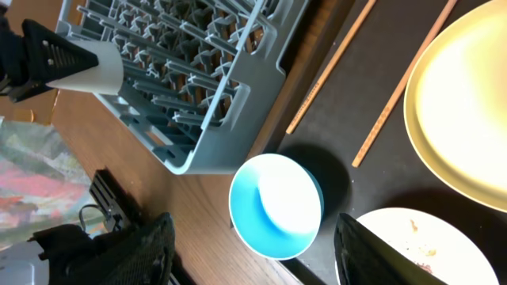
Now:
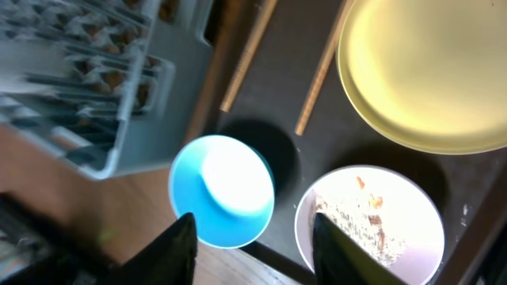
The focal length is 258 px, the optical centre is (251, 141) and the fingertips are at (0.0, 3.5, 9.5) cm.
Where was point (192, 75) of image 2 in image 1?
[264, 97]
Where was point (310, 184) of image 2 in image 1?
[360, 216]
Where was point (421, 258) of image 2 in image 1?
out of view
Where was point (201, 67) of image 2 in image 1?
[273, 91]
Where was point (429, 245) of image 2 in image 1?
out of view
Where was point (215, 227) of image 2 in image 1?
[262, 237]
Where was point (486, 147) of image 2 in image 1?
out of view
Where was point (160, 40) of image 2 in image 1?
[242, 67]
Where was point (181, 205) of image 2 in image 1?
[235, 211]
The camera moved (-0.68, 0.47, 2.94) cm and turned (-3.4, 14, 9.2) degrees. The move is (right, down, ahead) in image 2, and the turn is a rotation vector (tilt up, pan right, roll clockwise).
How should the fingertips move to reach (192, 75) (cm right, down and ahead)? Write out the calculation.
Same point in image 1: (264, 97)
Lens distortion: small
Corrected for the turn = (264, 97) rotated by (3.4, -14, -9.2) degrees = (192, 84)
Parallax in y = 84 - 75 = 9 px, too small to triangulate
Depth by eye ≈ 29.4 cm
Right of the camera = (x - centre x) * depth / focal length = (192 - 251) * 29.4 / 258 = -6.7 cm
Down from the camera = (y - centre y) * depth / focal length = (75 - 141) * 29.4 / 258 = -7.5 cm
From the fingertips = (right, down, depth) - fingertips = (-6.7, -7.5, 29.4) - (0.0, 3.5, 9.5) = (-6.7, -11.0, 19.9) cm
Between the fingers? no
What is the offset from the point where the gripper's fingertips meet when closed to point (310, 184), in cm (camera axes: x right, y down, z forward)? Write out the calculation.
Same point in image 1: (360, 216)
Lens distortion: small
Corrected for the turn = (360, 216) rotated by (3.4, -14, -9.2) degrees = (299, 183)
Parallax in x = 299 - 310 = -11 px
Pixels from centre = 299 - 251 = 48 px
Depth = (focal length * move right - pixels from centre * move ahead) / parallax = (258 * (-0.68) - 48 * 2.94) / (-11) = (-175.44 - 141.12) / (-11) = -316.56 / (-11) = 28.8 cm
Right of the camera = (x - centre x) * depth / focal length = (310 - 251) * 28.8 / 258 = 6.6 cm
Down from the camera = (y - centre y) * depth / focal length = (184 - 141) * 28.8 / 258 = 4.8 cm
From the fingertips = (right, down, depth) - fingertips = (6.6, 4.8, 28.8) - (0.0, 3.5, 9.5) = (6.6, 1.3, 19.3) cm
Between the fingers? no
